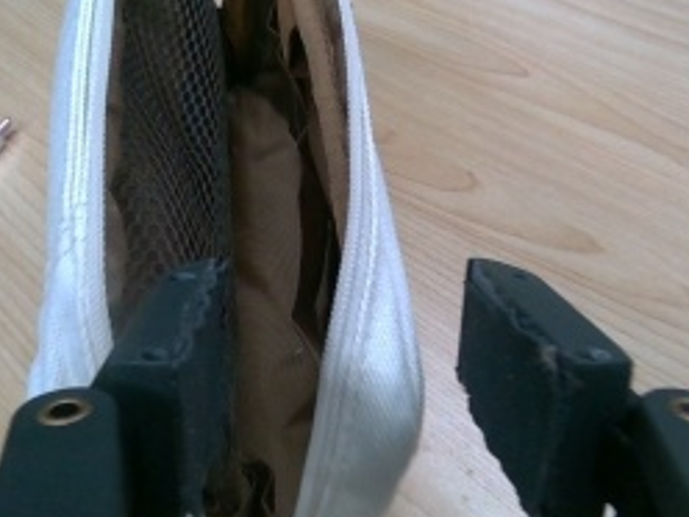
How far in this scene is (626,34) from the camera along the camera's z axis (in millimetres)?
275

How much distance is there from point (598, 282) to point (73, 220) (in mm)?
172

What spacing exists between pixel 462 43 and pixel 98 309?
24.5 centimetres

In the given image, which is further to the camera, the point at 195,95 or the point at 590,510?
the point at 195,95

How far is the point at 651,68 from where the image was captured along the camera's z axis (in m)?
0.262

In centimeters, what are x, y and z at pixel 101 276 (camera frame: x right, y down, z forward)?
(-3.6, 0.3, 8.7)

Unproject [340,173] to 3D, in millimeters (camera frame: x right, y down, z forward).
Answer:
(-1, -16, 116)

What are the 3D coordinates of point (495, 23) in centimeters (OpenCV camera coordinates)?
(6.9, -10.9, 28.8)

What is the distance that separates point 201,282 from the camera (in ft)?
0.304

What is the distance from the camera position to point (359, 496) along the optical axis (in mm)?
110

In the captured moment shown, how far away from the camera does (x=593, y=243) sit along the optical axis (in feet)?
0.724

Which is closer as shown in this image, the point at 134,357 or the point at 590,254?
the point at 134,357

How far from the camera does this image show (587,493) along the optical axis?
0.076m

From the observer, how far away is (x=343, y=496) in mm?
109

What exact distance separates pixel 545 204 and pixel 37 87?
0.257 metres

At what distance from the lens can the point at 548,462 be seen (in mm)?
76

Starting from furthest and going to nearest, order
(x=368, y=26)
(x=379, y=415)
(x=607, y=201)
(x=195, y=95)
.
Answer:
1. (x=368, y=26)
2. (x=607, y=201)
3. (x=195, y=95)
4. (x=379, y=415)

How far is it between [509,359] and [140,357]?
0.049m

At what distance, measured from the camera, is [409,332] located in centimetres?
10.4

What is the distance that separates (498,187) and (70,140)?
0.165 metres

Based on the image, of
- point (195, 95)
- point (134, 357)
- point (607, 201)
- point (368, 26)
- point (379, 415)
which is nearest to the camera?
point (134, 357)

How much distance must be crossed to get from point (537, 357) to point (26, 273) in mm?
226

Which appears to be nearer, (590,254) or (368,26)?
(590,254)
